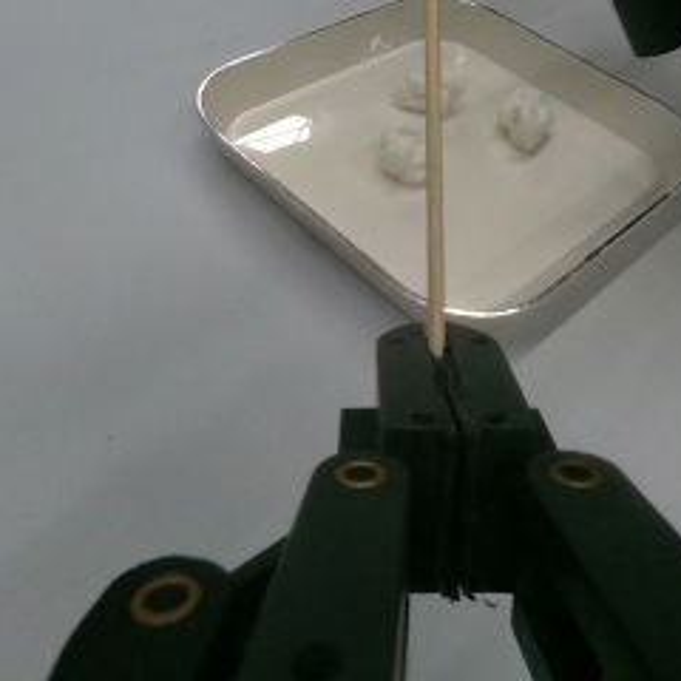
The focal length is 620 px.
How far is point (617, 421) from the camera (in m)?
0.176
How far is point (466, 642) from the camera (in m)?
0.139
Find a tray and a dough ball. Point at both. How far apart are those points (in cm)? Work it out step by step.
Tray: pixel (546, 208), depth ≈ 22.5 cm
Dough ball: pixel (526, 114), depth ≈ 23.8 cm
Difference in the image plane ≈ 3.9 cm
Depth difference = 23.8 − 22.5 = 1.3 cm
Distance = √(difference in the image plane² + depth difference²) = √(3.9² + 1.3²) = 4.1 cm
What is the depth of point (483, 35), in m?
0.280
